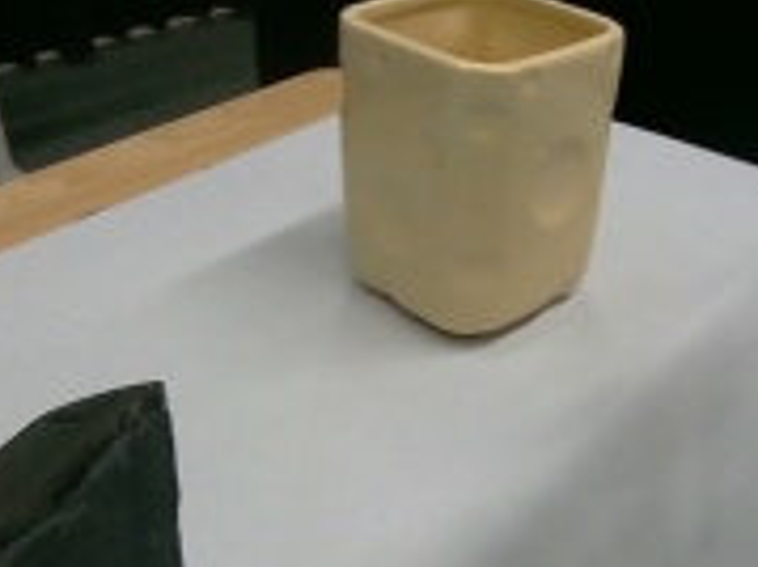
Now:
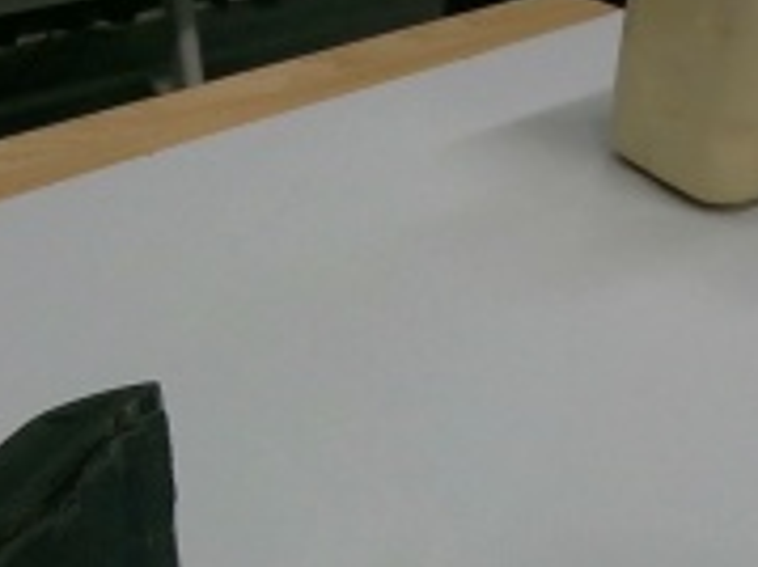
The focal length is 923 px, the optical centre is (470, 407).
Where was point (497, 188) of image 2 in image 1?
[222, 337]
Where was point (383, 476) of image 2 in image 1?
out of view
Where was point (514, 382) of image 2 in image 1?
out of view
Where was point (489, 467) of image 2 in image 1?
out of view
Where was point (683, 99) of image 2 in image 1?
[411, 228]
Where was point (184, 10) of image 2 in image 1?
out of view
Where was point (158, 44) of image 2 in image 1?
out of view
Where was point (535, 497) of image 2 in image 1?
out of view
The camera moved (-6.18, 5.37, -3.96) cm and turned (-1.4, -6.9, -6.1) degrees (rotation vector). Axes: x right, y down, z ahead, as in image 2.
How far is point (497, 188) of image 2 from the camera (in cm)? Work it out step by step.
In image 1: (222, 337)
Lens distortion: small
Without the rotation = (222, 337) rotated by (1.4, 6.9, 6.1) degrees = (347, 297)
Shift in x = 347 - 497 = -150 px
Pixels from centre = 347 - 470 = -123 px
Depth = (focal length * move right - pixels from centre * move ahead) / shift = (923 * (-6.18) - (-123) * (-3.96)) / (-150) = (-5704.14 - 487.08) / (-150) = -6191.22 / (-150) = 41.3 cm
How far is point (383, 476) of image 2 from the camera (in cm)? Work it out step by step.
In image 1: out of view, so can't triangulate
Depth by eye: about 27.2 cm
